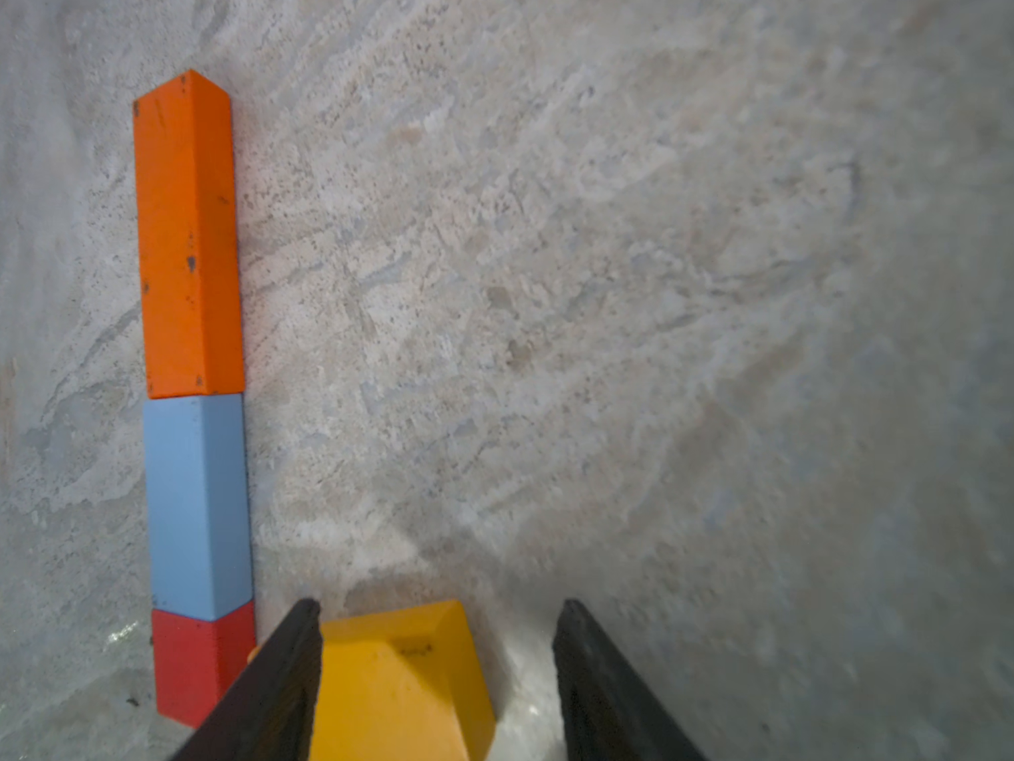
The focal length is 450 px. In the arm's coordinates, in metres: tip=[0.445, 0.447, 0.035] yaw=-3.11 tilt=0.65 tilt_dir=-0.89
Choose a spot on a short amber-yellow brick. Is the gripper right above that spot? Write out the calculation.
Short amber-yellow brick: at (397, 690)
Spot straight below the gripper: (458, 610)
Error right in the image ≈ -0.010 m
Error up in the image ≈ -0.015 m
Image right, in the arm's axes = (cos(yaw), sin(yaw)) = (cos(-3.11), sin(-3.11)) = (-1.000, -0.032)
Image up, in the arm's axes = (-sin(yaw), cos(yaw)) = (0.032, -1.000)
Move = error right × image right + error up × image up = -0.010 × (-1.000, -0.032) + (-0.015) × (0.032, -1.000) = (0.010, 0.015) m
Target = tip + move = (0.445, 0.447) + (0.010, 0.015) = (0.455, 0.462) m
Length of the move = √(0.010² + 0.015²) = 0.018 m
Lined up (within 0.02 m)? 0.018 < 0.02, so yes
